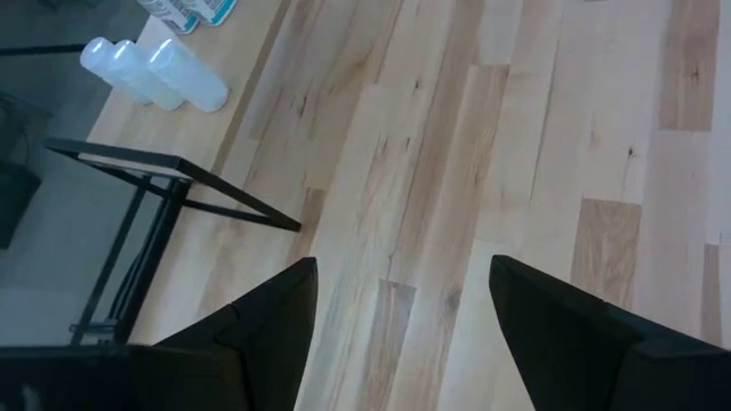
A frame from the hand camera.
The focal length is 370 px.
The side offset from the fingertips to the smooth white plastic bottle @ (95, 58) works out to 26cm left.
Ignoring sideways offset, the smooth white plastic bottle @ (95, 58) is ahead of the fingertips along the gripper's pointing direction by 26cm.
According to the wrist camera, the smooth white plastic bottle @ (95, 58) sits relative to the claw's center line at 7cm up.
